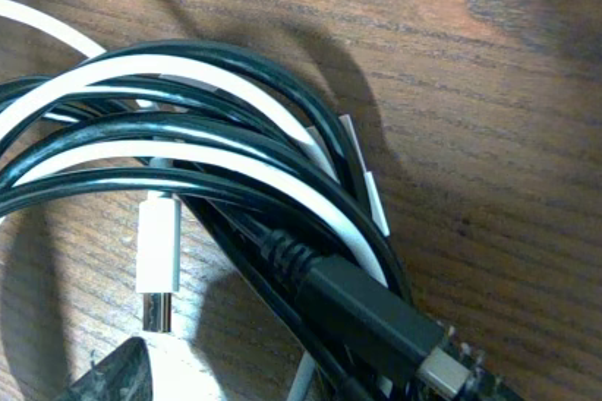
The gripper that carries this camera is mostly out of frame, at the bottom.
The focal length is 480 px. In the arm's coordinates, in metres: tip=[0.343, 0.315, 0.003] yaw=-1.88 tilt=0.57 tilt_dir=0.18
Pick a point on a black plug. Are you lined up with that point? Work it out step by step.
Black plug: at (369, 312)
Where the gripper would land: (281, 376)
Gap right in the picture ~ 0.021 m
Gap up in the picture ~ 0.018 m
Picture right, in the arm's axes = (cos(yaw), sin(yaw)) = (cos(-1.88), sin(-1.88)) = (-0.304, -0.953)
Picture up, in the arm's axes = (-sin(yaw), cos(yaw)) = (0.953, -0.304)
Move = gap right * picture right + gap up * picture up = 0.021 * (-0.304, -0.953) + 0.018 * (0.953, -0.304) = (0.011, -0.025) m
Goal = tip + move = (0.343, 0.315) + (0.011, -0.025) = (0.354, 0.290) m
Length of the move = sqrt(0.011**2 + (-0.025)**2) = 0.027 m
Lined up (within 0.02 m)? 0.027 >= 0.02, so no
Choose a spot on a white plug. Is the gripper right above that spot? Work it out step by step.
White plug: at (157, 252)
Where the gripper would land: (281, 376)
Gap right in the picture ~ -0.017 m
Gap up in the picture ~ 0.027 m
Picture right, in the arm's axes = (cos(yaw), sin(yaw)) = (cos(-1.88), sin(-1.88)) = (-0.304, -0.953)
Picture up, in the arm's axes = (-sin(yaw), cos(yaw)) = (0.953, -0.304)
Move = gap right * picture right + gap up * picture up = -0.017 * (-0.304, -0.953) + 0.027 * (0.953, -0.304) = (0.031, 0.008) m
Goal = tip + move = (0.343, 0.315) + (0.031, 0.008) = (0.374, 0.323) m
Length of the move = sqrt(0.031**2 + 0.008**2) = 0.032 m
Lined up (within 0.02 m)? 0.032 >= 0.02, so no
